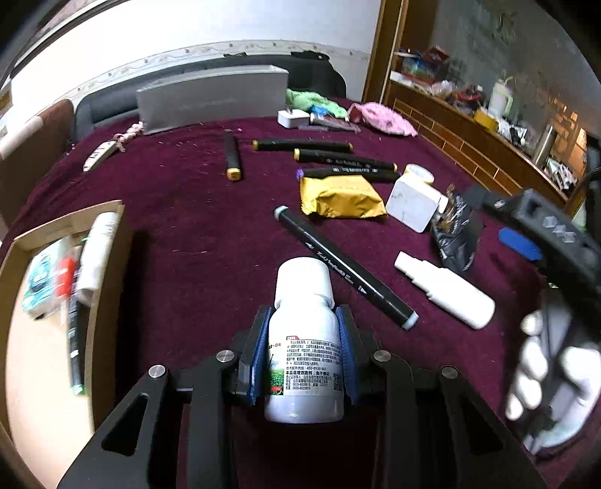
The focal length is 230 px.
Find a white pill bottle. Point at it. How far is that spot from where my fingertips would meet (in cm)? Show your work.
Where the fingertips would meet: pixel (301, 314), depth ≈ 13.1 cm
White pill bottle: pixel (303, 354), depth ≈ 8.2 cm
Ahead = object depth - fingertip depth = 8.2 - 13.1 = -4.9 cm
Right of the fingertips ≈ 0.1 cm
Down from the fingertips ≈ 0.3 cm
Distance = √(ahead² + right² + down²) = √((-4.9)² + 0.1² + 0.3²) = 4.9 cm
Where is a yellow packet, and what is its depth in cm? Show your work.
Position in the image: (351, 196)
Edges: (300, 196), (379, 196)
Span in the image = 379 - 300 = 79 px
True span ≈ 7.4 cm
Depth = focal length · true span / span in the image = 230 · 7.4 / 79 = 21.5 cm
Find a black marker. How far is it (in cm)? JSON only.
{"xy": [376, 292], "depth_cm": 15.4}
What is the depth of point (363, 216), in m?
0.217
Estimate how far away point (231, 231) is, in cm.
19.3
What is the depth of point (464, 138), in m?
0.691
